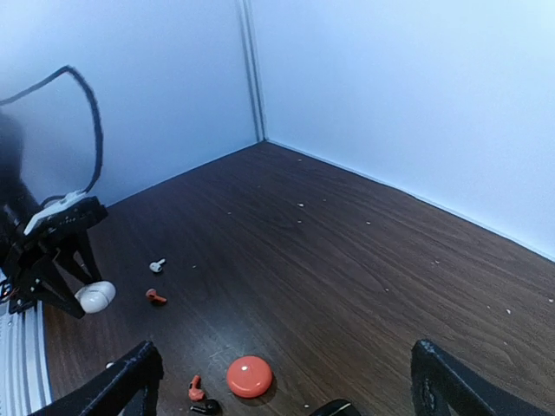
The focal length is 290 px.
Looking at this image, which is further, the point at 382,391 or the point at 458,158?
the point at 458,158

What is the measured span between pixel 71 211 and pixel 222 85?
68.4 centimetres

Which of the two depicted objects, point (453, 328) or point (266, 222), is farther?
point (266, 222)

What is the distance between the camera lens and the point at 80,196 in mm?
235

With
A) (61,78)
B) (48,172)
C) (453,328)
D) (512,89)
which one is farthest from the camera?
(48,172)

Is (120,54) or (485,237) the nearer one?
(485,237)

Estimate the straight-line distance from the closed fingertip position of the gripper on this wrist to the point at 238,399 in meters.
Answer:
0.235

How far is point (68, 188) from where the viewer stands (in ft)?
2.017

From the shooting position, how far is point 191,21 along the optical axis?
2.169 feet

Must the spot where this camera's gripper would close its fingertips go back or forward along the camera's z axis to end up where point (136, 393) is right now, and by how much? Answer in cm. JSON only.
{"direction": "back", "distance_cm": 1.7}

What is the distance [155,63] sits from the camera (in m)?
0.653

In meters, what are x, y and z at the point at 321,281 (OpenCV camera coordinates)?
(0.056, 0.106, 0.404)

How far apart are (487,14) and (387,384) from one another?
1.771 feet

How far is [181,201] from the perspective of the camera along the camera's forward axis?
2.085 ft

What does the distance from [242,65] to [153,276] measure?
0.662 m

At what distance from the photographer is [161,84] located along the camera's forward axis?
68.6 centimetres

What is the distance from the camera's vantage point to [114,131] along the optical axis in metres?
0.652

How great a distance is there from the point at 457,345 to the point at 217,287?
33.4 centimetres

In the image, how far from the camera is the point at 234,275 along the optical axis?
431mm

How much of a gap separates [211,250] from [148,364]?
16.18 inches

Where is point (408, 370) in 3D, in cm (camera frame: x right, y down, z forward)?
(13.9, 18.1, 27.0)

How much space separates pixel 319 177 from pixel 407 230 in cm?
25.8

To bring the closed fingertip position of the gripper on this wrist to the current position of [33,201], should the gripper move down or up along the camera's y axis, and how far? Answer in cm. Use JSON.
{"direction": "up", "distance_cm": 6.0}

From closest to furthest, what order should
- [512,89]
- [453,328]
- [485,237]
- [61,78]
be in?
1. [453,328]
2. [512,89]
3. [485,237]
4. [61,78]

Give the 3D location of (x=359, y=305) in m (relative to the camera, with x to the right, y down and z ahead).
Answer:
(0.101, 0.129, 0.359)

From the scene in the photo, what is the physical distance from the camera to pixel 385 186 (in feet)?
1.987

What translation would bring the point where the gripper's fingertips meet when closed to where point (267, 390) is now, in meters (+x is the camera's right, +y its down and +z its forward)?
(-0.017, 0.140, 0.177)
